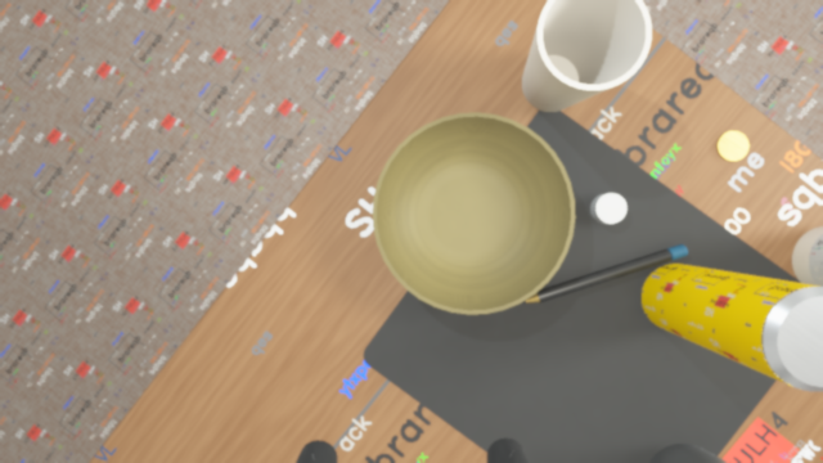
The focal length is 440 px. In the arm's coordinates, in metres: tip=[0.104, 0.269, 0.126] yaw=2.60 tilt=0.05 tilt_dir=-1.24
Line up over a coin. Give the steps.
Coin: at (732, 145)
Spot straight below the gripper: (422, 311)
Error right in the image ~ 0.245 m
Error up in the image ~ 0.131 m
Image right, in the arm's axes = (cos(yaw), sin(yaw)) = (cos(2.60), sin(2.60)) = (-0.857, 0.516)
Image up, in the arm's axes = (-sin(yaw), cos(yaw)) = (-0.516, -0.857)
Move = error right * image right + error up * image up = 0.245 * (-0.857, 0.516) + 0.131 * (-0.516, -0.857) = (-0.278, 0.014) m
Target = tip + move = (0.104, 0.269) + (-0.278, 0.014) = (-0.174, 0.283) m
Length of the move = sqrt((-0.278)**2 + 0.014**2) = 0.278 m
Lined up before moving (within 0.02 m)? 0.278 >= 0.02, so no
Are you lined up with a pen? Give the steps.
Pen: at (608, 274)
Spot straight below the gripper: (422, 311)
Error right in the image ~ 0.146 m
Error up in the image ~ 0.032 m
Image right, in the arm's axes = (cos(yaw), sin(yaw)) = (cos(2.60), sin(2.60)) = (-0.857, 0.516)
Image up, in the arm's axes = (-sin(yaw), cos(yaw)) = (-0.516, -0.857)
Move = error right * image right + error up * image up = 0.146 * (-0.857, 0.516) + 0.032 * (-0.516, -0.857) = (-0.142, 0.048) m
Target = tip + move = (0.104, 0.269) + (-0.142, 0.048) = (-0.038, 0.317) m
Length of the move = sqrt((-0.142)**2 + 0.048**2) = 0.150 m
Lined up (within 0.02 m)? 0.150 >= 0.02, so no
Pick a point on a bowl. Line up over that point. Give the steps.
Bowl: at (473, 212)
Spot straight below the gripper: (422, 311)
Error right in the image ~ 0.042 m
Error up in the image ~ 0.081 m
Image right, in the arm's axes = (cos(yaw), sin(yaw)) = (cos(2.60), sin(2.60)) = (-0.857, 0.516)
Image up, in the arm's axes = (-sin(yaw), cos(yaw)) = (-0.516, -0.857)
Move = error right * image right + error up * image up = 0.042 * (-0.857, 0.516) + 0.081 * (-0.516, -0.857) = (-0.078, -0.048) m
Target = tip + move = (0.104, 0.269) + (-0.078, -0.048) = (0.026, 0.221) m
Length of the move = sqrt((-0.078)**2 + (-0.048)**2) = 0.092 m
Lined up before moving (within 0.02 m)? 0.092 >= 0.02, so no
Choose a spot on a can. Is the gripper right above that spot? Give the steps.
Can: at (743, 319)
Spot straight below the gripper: (422, 311)
Error right in the image ~ 0.174 m
Error up in the image ~ 0.019 m
Image right, in the arm's axes = (cos(yaw), sin(yaw)) = (cos(2.60), sin(2.60)) = (-0.857, 0.516)
Image up, in the arm's axes = (-sin(yaw), cos(yaw)) = (-0.516, -0.857)
Move = error right * image right + error up * image up = 0.174 * (-0.857, 0.516) + 0.019 * (-0.516, -0.857) = (-0.159, 0.074) m
Target = tip + move = (0.104, 0.269) + (-0.159, 0.074) = (-0.055, 0.343) m
Length of the move = sqrt((-0.159)**2 + 0.074**2) = 0.175 m
Lined up (within 0.02 m)? 0.175 >= 0.02, so no
